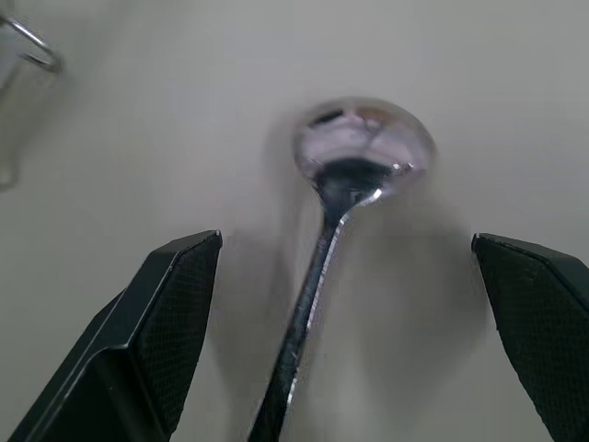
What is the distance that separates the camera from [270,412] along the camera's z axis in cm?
7.9

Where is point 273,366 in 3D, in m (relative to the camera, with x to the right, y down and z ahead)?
(-0.004, 0.036, 0.089)

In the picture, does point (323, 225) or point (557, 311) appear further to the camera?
point (323, 225)

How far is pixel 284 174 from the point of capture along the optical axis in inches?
4.27

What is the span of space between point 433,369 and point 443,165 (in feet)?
0.185

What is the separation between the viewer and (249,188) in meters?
0.108

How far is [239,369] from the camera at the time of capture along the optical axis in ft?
0.290

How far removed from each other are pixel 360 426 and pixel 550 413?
4.0 cm

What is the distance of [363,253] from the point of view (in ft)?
0.322

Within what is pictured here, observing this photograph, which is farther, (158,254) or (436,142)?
(436,142)

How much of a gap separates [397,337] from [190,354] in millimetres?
51

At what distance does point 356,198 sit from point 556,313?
0.052 m

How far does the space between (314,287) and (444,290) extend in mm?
35

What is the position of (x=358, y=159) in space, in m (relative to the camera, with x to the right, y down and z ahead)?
(0.019, -0.017, 0.103)

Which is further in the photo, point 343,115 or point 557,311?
point 343,115

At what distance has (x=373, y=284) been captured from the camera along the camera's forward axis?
0.096m

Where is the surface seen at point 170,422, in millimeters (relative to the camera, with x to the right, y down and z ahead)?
(-22, 37, 66)

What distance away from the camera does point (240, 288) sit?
97 millimetres

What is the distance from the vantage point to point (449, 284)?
0.097 meters

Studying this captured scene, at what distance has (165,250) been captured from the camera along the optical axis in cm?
7.8
